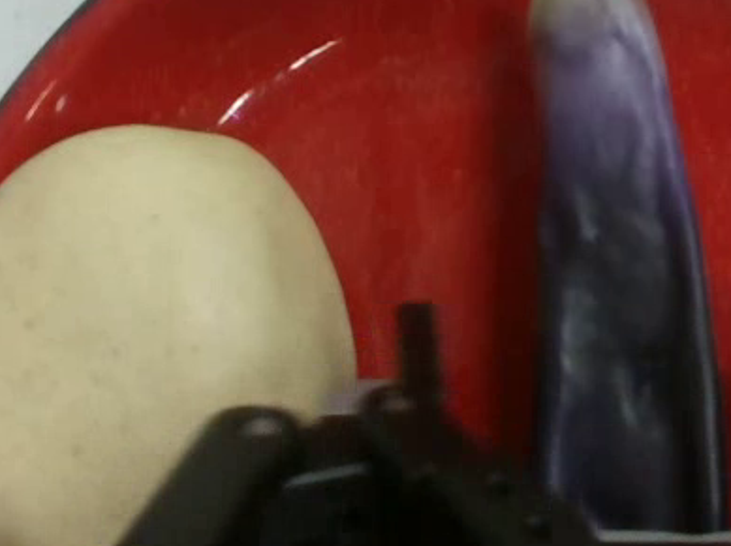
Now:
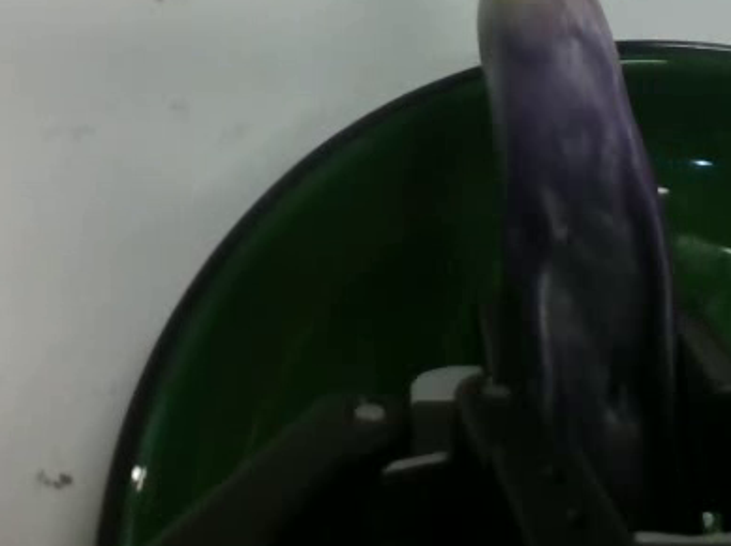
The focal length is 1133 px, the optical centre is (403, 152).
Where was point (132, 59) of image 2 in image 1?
out of view
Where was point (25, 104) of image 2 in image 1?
out of view
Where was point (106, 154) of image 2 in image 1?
out of view
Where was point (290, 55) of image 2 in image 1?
out of view
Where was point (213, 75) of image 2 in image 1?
out of view
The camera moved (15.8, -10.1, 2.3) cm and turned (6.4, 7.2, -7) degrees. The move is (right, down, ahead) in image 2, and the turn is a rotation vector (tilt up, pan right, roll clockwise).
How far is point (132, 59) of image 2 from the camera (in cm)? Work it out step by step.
In image 1: out of view, so can't triangulate
Estimated depth ≈ 29.1 cm
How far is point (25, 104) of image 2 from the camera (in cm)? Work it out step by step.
In image 1: out of view, so can't triangulate
Estimated depth ≈ 28.6 cm
